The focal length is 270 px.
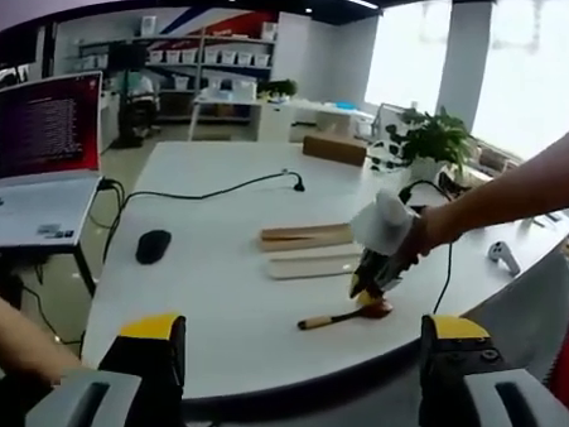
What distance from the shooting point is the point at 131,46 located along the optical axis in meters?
3.201

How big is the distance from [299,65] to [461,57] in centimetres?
413.3

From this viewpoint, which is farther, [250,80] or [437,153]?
[250,80]

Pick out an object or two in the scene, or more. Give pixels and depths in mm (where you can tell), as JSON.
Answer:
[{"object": "cable", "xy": [210, 193]}, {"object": "laptop", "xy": [43, 137]}, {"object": "controller", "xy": [502, 257], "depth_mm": 560}, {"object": "potted plant", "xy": [430, 137], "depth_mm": 1011}, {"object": "spoon", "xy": [336, 317], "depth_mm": 420}, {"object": "black mouse", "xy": [153, 245], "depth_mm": 499}]

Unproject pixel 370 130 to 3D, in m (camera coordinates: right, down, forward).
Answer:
(1.148, -1.114, 3.346)

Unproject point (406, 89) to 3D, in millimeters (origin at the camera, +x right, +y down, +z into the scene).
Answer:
(1806, -1856, 3371)

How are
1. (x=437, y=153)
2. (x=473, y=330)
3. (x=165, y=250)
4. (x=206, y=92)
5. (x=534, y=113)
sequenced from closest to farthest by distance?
(x=473, y=330) → (x=165, y=250) → (x=437, y=153) → (x=534, y=113) → (x=206, y=92)

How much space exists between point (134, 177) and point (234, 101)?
1.589m

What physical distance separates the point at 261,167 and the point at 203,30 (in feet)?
18.856

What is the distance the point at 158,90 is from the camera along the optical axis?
16.879ft

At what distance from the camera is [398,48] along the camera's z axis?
11.199 ft

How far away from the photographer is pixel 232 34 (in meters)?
4.999

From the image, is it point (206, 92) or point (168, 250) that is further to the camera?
point (206, 92)

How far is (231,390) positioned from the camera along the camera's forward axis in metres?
0.291

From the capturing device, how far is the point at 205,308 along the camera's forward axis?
0.413 metres

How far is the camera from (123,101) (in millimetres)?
3687

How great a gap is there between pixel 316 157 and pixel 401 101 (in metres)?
3.124

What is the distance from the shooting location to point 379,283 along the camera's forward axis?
14.48 inches
